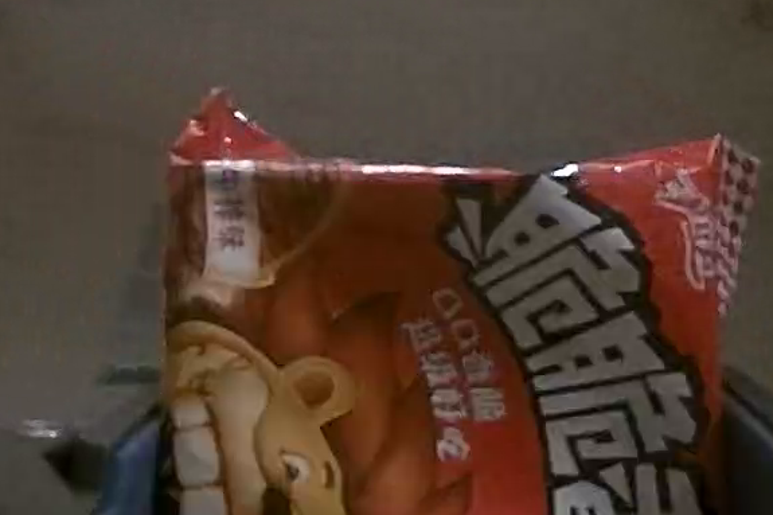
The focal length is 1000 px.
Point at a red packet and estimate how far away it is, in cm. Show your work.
Pixel: (440, 390)
Edges: (165, 369), (721, 394)
Apparent size = √((721 - 165)² + (394 - 369)²) = 557 px
Real size ≈ 7.0 cm
Depth = focal length · real size / apparent size = 1000 · 7.0 / 557 = 12.6 cm
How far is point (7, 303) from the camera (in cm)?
31.4
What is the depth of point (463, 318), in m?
0.124
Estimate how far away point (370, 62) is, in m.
0.329
